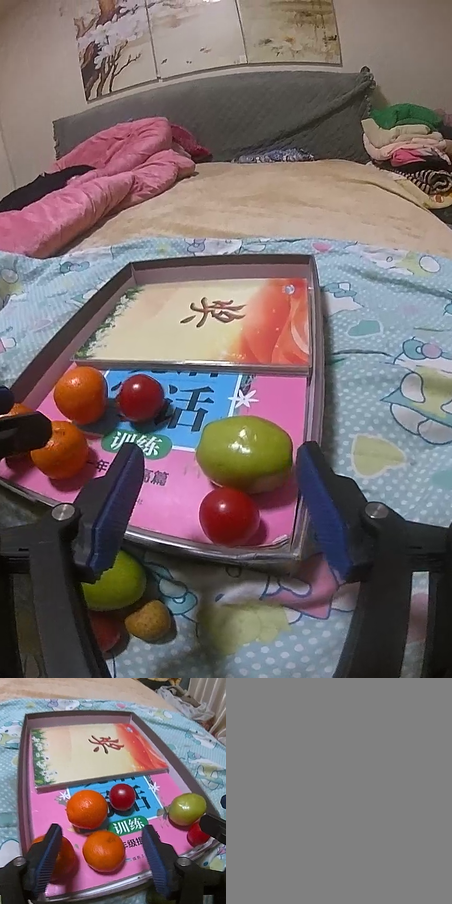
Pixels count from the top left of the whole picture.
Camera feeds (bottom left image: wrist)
object width the red tomato at pixel (122, 796) (inches):
1.2
est. distance the orange at pixel (104, 850) to the shallow grey tray at pixel (22, 788) (inches):
4.5
the red tomato at pixel (122, 796) observed depth (inches):
7.4
closer to viewer the shallow grey tray at pixel (22, 788) vs the orange at pixel (104, 850):
orange
